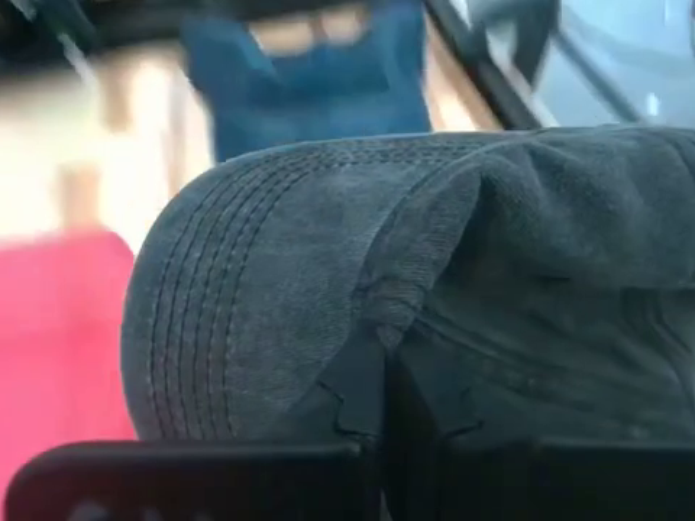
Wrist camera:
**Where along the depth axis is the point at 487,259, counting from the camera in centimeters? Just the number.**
12.5

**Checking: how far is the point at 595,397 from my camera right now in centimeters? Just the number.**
13.0

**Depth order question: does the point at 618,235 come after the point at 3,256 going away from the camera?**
no

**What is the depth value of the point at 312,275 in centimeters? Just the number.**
11.7

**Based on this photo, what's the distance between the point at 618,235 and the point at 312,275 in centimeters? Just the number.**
8.3

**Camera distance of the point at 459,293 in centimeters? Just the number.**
12.5

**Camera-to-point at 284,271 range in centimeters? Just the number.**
11.9

